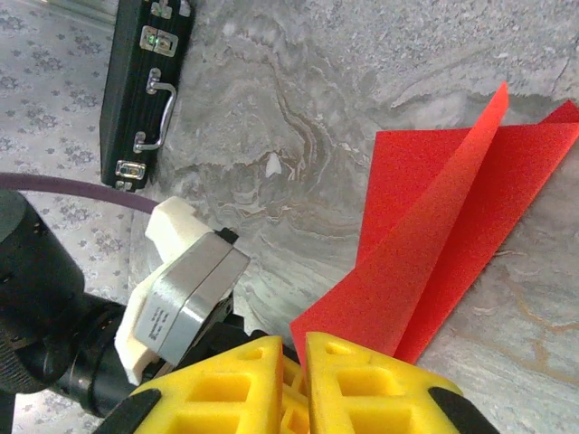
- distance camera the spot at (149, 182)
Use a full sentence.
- Measured from the camera, the spot at (149, 182) is 58.2 centimetres away.
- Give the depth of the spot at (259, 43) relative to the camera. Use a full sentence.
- The range from the camera to the spot at (259, 43) is 29.3 centimetres.
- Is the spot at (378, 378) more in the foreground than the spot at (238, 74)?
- Yes.
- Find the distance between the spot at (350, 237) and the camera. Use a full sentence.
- From the lens, the spot at (350, 237) is about 19.1 centimetres away.
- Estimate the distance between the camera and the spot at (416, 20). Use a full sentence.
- Relative to the camera, the spot at (416, 20) sits at a depth of 16.3 centimetres.
